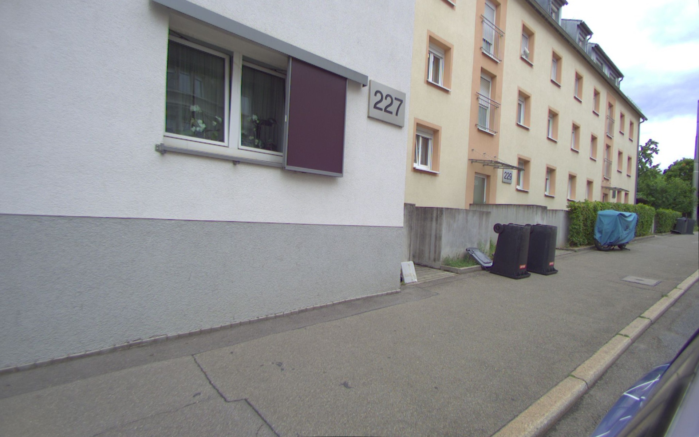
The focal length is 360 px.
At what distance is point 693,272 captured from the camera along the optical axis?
8.64m

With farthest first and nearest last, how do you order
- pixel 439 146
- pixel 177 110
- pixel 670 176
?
pixel 670 176 → pixel 439 146 → pixel 177 110

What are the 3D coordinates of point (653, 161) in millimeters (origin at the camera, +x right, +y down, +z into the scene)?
(30557, -5025, 35784)

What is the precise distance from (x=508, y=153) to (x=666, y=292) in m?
8.62

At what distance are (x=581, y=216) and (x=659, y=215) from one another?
50.3ft

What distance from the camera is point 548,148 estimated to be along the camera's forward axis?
656 inches

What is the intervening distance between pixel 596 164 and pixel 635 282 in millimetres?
17146

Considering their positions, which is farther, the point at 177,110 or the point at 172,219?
the point at 177,110

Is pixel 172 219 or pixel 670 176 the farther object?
pixel 670 176

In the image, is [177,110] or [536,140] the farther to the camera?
[536,140]

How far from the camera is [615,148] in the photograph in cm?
2371

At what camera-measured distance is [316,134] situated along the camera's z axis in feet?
14.5

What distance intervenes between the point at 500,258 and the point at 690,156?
121 feet

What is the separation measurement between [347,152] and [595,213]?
11891mm

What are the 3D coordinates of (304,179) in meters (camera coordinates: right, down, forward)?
(-0.50, -0.41, 4.46)

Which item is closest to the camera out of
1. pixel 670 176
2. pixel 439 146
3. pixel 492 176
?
pixel 439 146

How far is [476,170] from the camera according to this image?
12787 mm

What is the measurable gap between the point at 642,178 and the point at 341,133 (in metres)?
41.2

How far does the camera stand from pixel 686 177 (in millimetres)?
30910

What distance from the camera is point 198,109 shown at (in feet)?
12.9

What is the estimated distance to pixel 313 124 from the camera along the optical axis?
4358mm

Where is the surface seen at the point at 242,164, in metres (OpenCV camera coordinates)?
(-1.11, -0.52, 3.91)

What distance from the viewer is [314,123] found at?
14.4 ft
